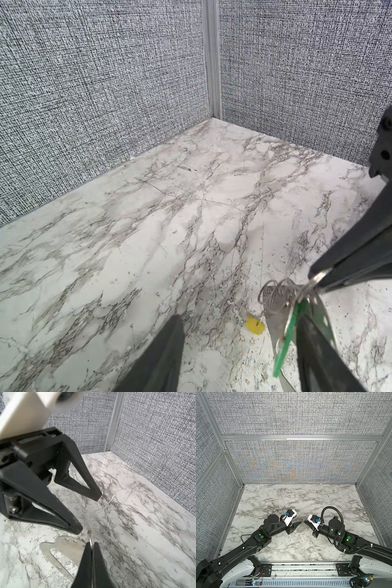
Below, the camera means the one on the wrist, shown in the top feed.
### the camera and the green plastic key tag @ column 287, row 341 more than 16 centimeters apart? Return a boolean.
false

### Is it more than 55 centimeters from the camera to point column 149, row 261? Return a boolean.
false

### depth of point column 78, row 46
52.8 centimeters

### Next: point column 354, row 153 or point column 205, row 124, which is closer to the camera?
point column 354, row 153

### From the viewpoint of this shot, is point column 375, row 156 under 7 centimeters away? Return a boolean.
false

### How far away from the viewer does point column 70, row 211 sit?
51.4 centimeters

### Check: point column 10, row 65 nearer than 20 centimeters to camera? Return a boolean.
false

